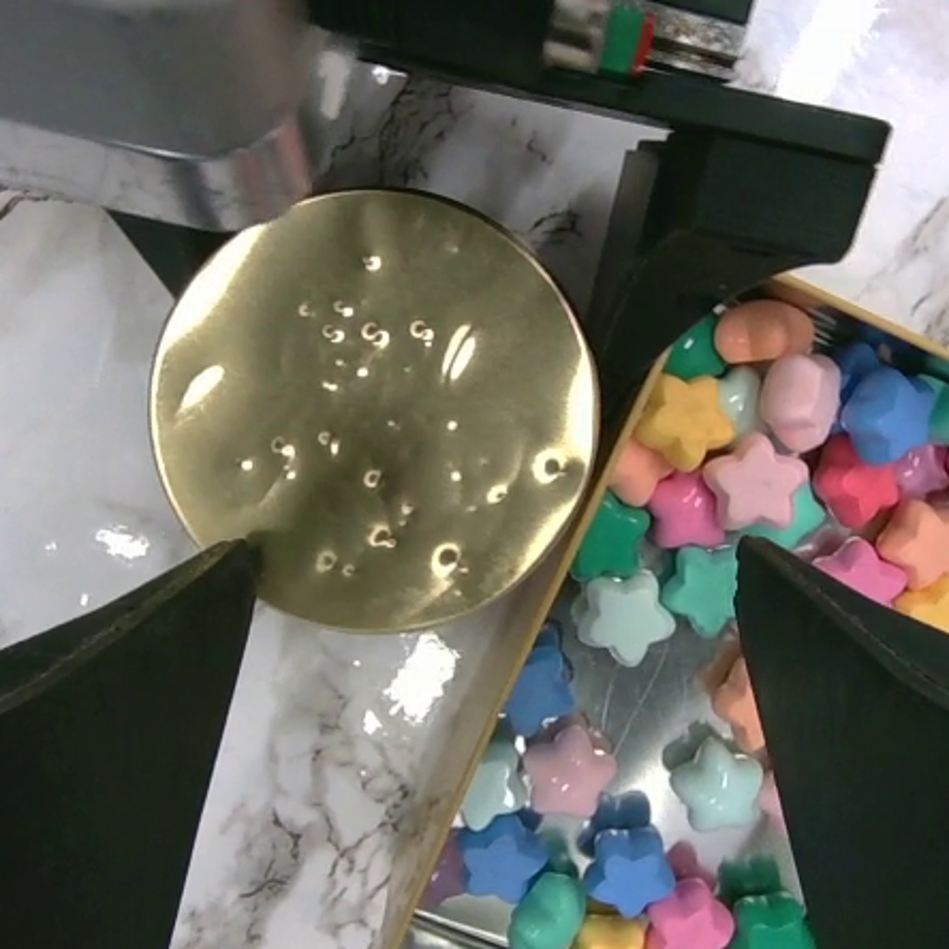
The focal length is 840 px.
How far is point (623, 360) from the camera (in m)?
0.165
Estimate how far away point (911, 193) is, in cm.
22.0
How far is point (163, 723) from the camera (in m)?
0.112
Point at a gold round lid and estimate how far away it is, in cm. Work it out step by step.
Location: (377, 392)
Edges: (219, 253), (531, 566)
Size in pixels = sqrt((531 - 219)**2 + (566 - 253)**2) = 442 px
Physical size ~ 8.0 cm
Depth = focal length * physical size / size in pixels = 840 * 8.0 / 442 = 15.2 cm
